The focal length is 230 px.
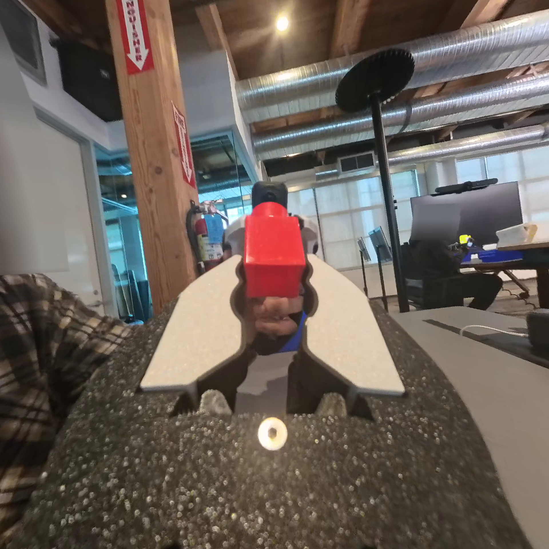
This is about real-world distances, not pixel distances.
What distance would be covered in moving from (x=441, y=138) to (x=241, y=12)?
170.77 inches

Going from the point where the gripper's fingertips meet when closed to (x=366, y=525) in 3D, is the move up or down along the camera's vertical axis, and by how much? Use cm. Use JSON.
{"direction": "down", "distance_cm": 5.1}

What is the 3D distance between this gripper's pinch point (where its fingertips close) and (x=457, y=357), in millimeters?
435

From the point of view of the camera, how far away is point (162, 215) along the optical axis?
82.9 cm

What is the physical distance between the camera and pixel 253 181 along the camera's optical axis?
3.622 metres

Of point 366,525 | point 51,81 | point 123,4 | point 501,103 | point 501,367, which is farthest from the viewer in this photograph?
point 501,103

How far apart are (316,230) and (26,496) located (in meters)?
0.398

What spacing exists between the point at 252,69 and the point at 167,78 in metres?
2.676

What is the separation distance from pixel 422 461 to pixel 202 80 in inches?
118.32

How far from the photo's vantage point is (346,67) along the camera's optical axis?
2.368 meters

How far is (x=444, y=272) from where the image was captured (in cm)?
212.7

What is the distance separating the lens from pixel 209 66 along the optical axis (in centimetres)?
223.2

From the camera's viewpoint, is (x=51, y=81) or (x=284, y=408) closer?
(x=284, y=408)

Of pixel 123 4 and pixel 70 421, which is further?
pixel 123 4

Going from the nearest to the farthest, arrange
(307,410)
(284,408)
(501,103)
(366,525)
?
(366,525) < (307,410) < (284,408) < (501,103)

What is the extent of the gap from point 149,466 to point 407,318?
757mm

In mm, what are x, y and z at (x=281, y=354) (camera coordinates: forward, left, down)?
(535, -17, 186)

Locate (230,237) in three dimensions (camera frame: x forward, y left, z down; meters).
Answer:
(0.173, 0.033, -0.028)

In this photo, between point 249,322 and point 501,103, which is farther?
point 501,103

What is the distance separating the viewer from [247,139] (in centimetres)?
282.1

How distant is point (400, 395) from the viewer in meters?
0.061

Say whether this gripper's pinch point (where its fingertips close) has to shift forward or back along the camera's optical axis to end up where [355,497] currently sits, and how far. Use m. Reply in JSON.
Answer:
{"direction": "back", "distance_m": 0.103}

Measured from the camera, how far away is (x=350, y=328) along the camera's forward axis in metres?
0.080

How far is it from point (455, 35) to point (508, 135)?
3117 mm

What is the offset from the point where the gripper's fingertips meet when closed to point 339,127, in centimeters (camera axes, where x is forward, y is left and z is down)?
(300.1, -89.2, -199.2)

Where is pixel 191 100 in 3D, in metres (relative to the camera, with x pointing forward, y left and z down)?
(2.247, 0.813, -1.695)

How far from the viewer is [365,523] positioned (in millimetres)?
38
